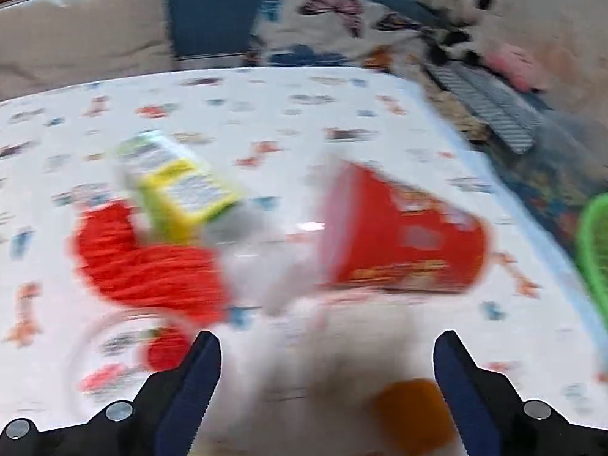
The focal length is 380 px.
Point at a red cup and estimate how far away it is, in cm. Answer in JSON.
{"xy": [388, 234], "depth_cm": 20.2}
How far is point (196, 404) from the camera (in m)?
0.09
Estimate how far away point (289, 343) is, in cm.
21.7
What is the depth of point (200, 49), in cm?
102.2
